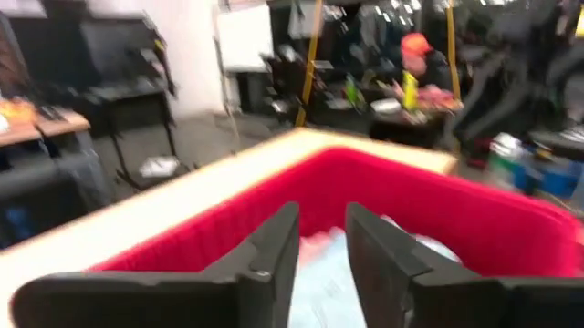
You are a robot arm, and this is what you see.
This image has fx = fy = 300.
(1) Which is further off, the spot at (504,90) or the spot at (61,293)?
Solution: The spot at (504,90)
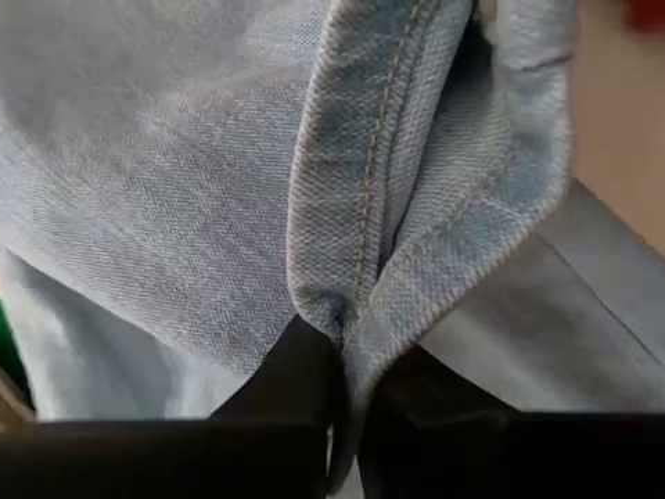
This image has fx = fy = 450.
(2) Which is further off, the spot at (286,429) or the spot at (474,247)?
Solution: The spot at (474,247)
